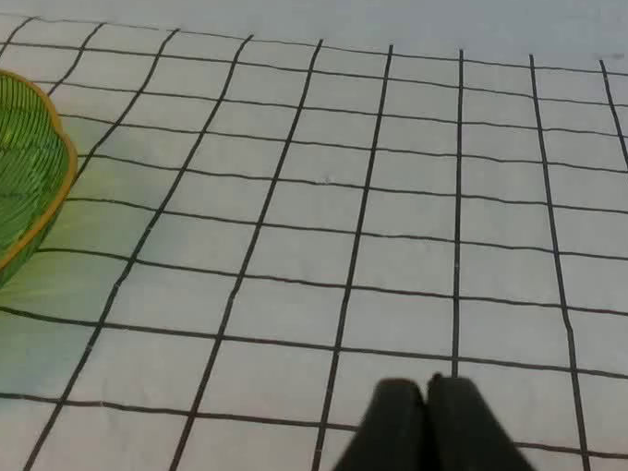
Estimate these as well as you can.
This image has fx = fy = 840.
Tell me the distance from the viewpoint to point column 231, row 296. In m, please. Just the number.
0.389
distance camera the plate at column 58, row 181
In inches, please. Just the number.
15.2
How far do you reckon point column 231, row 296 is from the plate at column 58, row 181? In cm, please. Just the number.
9.1
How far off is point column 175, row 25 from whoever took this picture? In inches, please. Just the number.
24.6
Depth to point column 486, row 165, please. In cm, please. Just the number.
48.3
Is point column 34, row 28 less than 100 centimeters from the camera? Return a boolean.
True
